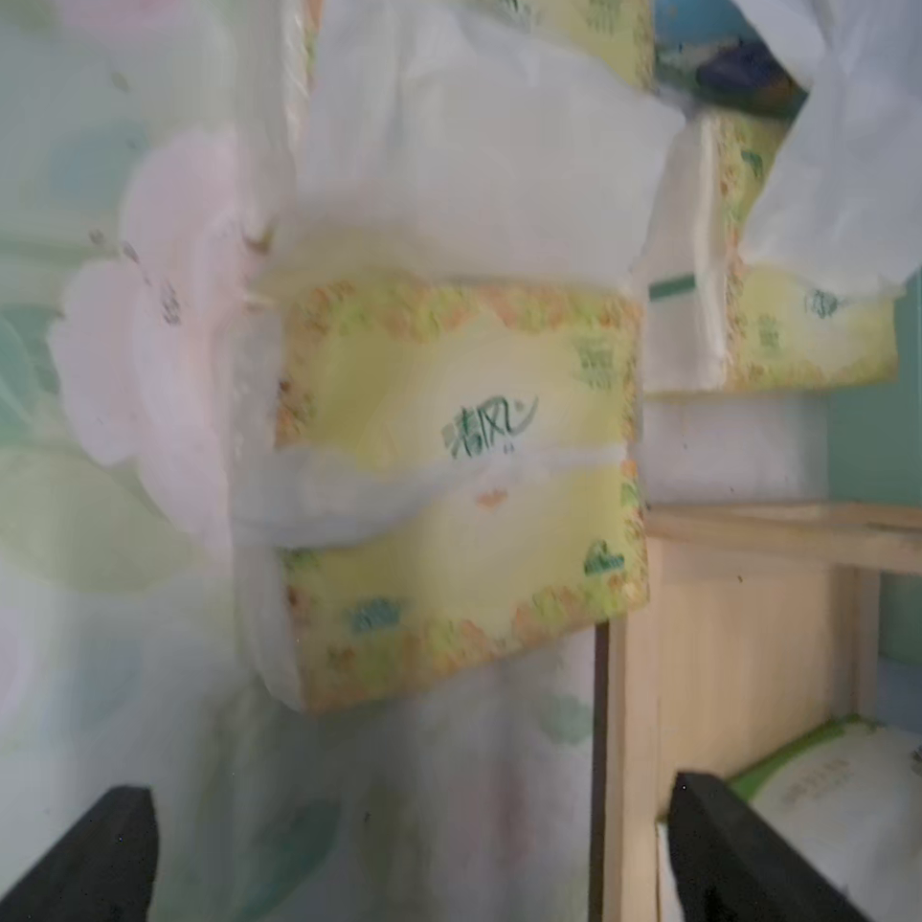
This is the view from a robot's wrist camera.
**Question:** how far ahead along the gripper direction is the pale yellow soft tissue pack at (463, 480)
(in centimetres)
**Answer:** 8.9 centimetres

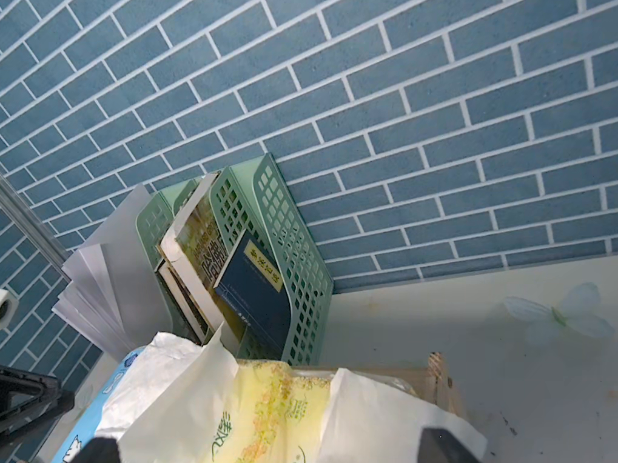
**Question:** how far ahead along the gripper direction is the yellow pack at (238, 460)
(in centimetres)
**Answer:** 10.7 centimetres

